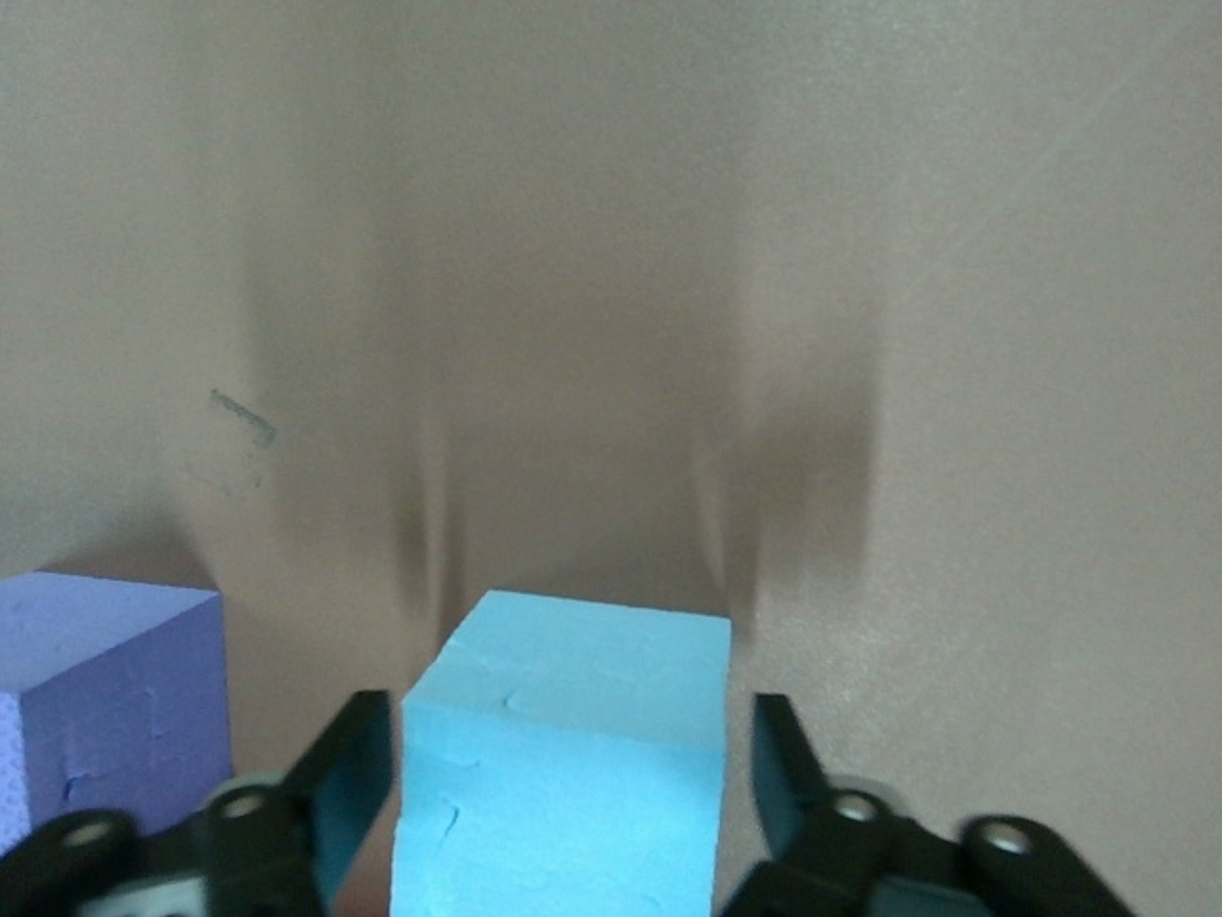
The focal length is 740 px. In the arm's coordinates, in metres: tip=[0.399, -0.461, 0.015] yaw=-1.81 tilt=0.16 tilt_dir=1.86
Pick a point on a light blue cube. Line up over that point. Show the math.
Light blue cube: at (573, 767)
Where the gripper would land: (570, 746)
Error right in the image ≈ 0.008 m
Error up in the image ≈ 0.015 m (as if seen from straight overhead; perspective puts the point's pixel below the landing spot)
Image right, in the arm's axes = (cos(yaw), sin(yaw)) = (cos(-1.81), sin(-1.81)) = (-0.237, -0.972)
Image up, in the arm's axes = (-sin(yaw), cos(yaw)) = (0.972, -0.237)
Move = error right × image right + error up × image up = 0.008 × (-0.237, -0.972) + 0.015 × (0.972, -0.237) = (0.013, -0.011) m
Target = tip + move = (0.399, -0.461) + (0.013, -0.011) = (0.412, -0.472) m
Length of the move = √(0.013² + (-0.011)²) = 0.017 m
Lined up before the move (within 0.02 m)? 0.017 < 0.02, so yes
